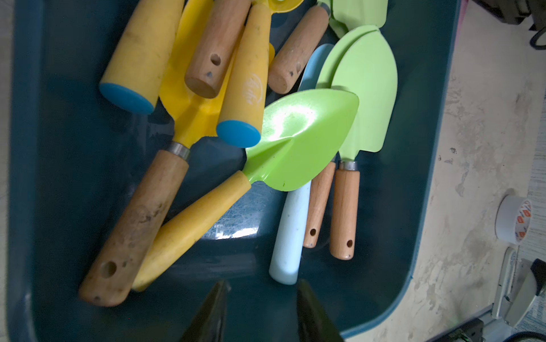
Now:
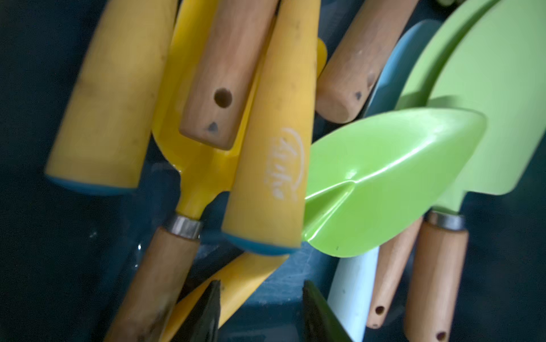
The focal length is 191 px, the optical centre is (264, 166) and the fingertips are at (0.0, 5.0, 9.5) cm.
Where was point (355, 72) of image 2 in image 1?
[289, 60]
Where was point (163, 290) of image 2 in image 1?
[165, 188]
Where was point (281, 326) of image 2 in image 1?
[243, 255]
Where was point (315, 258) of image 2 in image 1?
[269, 200]
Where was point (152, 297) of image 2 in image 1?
[157, 192]
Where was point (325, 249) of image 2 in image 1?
[275, 186]
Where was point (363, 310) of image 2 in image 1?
[301, 227]
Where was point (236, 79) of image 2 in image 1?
[223, 51]
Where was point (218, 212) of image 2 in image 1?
[199, 156]
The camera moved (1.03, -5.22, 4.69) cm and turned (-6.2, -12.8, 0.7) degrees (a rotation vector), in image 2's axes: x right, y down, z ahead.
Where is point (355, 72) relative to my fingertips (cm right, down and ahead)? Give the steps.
Same point in image 1: (289, 60)
Lens distortion: small, but non-square pixels can throw off triangulation
Estimated depth ≈ 8.2 cm
Right of the camera ≈ 4.0 cm
Down from the camera ≈ -3.8 cm
From the fingertips = (right, down, depth) − fingertips = (4.0, -3.8, 8.2) − (0.0, 5.0, 9.5) = (4.0, -8.8, -1.3) cm
Between the fingers? no
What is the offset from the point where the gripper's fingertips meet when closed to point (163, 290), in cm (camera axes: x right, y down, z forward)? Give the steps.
Same point in image 1: (165, 188)
Lens distortion: small
Without the rotation = (165, 188) rotated by (6.2, 12.8, -0.7) degrees = (215, 167)
Disparity in y = 167 − 290 = -123 px
Pixels from centre = 167 − 166 = 1 px
Depth = (focal length × move down − pixels from centre × move ahead) ÷ disparity = (191 × (-5.22) − 1 × 4.69) ÷ (-123) = (-997.02 − 4.69) ÷ (-123) = -1001.71 ÷ (-123) = 8.1 cm
Right of the camera ≈ -4.3 cm
Down from the camera ≈ 5.0 cm
From the fingertips = (right, down, depth) − fingertips = (-4.3, 5.0, 8.1) − (0.0, 5.0, 9.5) = (-4.3, 0.0, -1.4) cm
Between the fingers? maybe
